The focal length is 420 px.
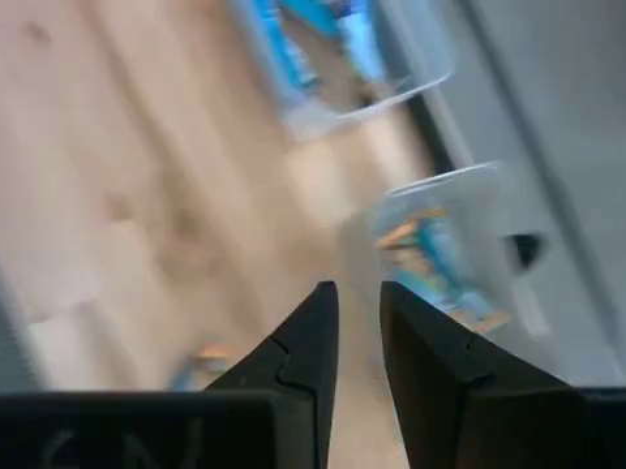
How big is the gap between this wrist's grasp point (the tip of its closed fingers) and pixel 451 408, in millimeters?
46

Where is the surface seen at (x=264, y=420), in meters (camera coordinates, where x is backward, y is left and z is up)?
(-0.034, 0.004, -0.015)

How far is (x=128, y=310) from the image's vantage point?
316 mm

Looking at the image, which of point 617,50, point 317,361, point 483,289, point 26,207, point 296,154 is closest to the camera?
point 317,361

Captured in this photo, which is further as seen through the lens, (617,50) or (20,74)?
(617,50)

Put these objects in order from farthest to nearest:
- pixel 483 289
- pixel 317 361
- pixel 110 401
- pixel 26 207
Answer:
1. pixel 483 289
2. pixel 26 207
3. pixel 317 361
4. pixel 110 401

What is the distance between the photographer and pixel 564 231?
1.596 meters

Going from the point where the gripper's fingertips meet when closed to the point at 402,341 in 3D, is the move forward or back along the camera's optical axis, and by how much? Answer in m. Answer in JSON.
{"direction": "back", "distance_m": 0.023}

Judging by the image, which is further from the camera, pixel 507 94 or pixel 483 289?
pixel 507 94

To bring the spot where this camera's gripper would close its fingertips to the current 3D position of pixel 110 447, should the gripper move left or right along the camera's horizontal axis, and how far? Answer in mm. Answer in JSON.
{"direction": "left", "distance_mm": 31}

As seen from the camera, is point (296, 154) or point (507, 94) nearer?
point (296, 154)

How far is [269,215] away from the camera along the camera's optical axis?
0.361 meters

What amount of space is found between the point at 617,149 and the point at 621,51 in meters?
0.383

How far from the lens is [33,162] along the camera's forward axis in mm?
308

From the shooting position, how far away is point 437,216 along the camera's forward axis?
382 mm

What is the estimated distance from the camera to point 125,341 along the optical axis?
313 millimetres

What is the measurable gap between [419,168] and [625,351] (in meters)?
1.737

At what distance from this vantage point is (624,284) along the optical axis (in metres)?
1.670

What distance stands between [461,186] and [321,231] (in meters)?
0.128

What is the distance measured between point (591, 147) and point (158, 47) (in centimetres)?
178.9

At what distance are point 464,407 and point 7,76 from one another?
0.374 metres

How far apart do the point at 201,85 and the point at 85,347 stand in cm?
22.1

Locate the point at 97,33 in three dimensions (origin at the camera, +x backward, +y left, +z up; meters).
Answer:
(-0.334, 0.169, 0.158)

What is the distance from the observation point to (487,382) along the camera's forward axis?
0.060 m

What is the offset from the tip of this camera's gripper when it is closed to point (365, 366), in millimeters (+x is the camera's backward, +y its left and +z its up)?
(-263, -32, -98)

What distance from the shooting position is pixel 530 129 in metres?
1.577

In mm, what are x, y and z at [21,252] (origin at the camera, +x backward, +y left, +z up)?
(-299, 202, -12)
